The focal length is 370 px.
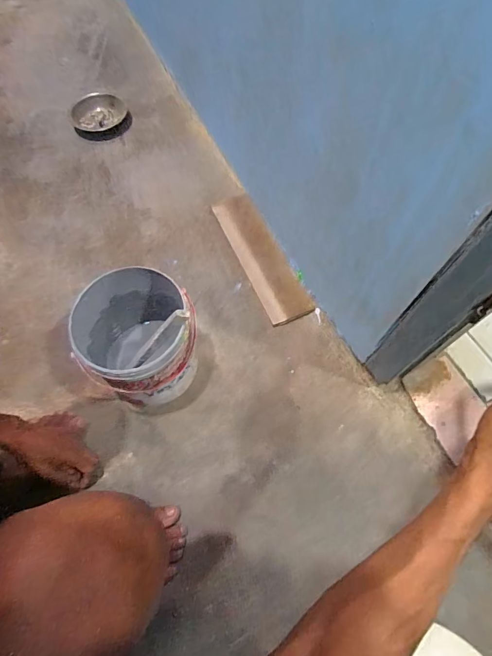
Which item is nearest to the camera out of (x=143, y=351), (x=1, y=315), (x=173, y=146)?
(x=143, y=351)

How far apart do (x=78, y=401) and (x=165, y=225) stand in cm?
44.2

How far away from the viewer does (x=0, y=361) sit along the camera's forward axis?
71.8cm

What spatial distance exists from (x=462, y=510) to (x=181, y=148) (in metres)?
1.018

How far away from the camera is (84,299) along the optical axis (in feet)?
1.909

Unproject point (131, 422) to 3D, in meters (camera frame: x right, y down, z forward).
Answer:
(-0.207, 0.171, 0.674)

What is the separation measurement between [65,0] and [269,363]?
1624 mm

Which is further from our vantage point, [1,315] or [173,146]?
[173,146]

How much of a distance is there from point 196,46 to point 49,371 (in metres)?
1.136

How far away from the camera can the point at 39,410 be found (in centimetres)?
68.0

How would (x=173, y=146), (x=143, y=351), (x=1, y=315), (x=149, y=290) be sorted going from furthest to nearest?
1. (x=173, y=146)
2. (x=1, y=315)
3. (x=149, y=290)
4. (x=143, y=351)

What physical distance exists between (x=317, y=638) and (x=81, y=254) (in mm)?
815

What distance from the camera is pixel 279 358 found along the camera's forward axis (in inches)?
28.77

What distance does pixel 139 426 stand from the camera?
0.669 metres

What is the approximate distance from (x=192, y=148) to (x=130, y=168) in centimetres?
17.6

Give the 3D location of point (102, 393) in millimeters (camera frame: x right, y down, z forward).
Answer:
(-268, 122, 696)

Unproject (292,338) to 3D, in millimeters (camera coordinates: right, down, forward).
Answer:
(93, 22, 748)

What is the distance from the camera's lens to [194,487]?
2.063 ft

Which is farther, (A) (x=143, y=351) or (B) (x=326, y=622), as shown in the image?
(A) (x=143, y=351)

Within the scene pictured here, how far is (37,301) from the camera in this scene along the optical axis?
783mm

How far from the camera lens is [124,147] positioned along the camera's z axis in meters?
1.012

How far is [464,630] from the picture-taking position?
54.5 cm

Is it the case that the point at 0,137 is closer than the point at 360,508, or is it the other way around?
the point at 360,508
